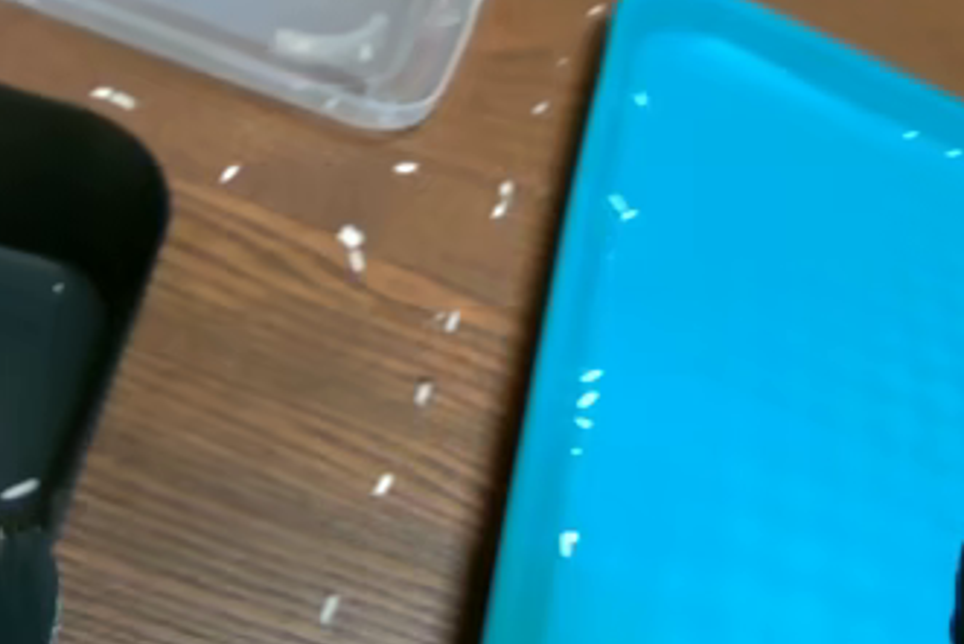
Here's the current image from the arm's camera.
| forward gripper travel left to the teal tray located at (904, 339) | 18.9 centimeters |
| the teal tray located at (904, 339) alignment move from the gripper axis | right 12.8 centimeters and down 9.5 centimeters |
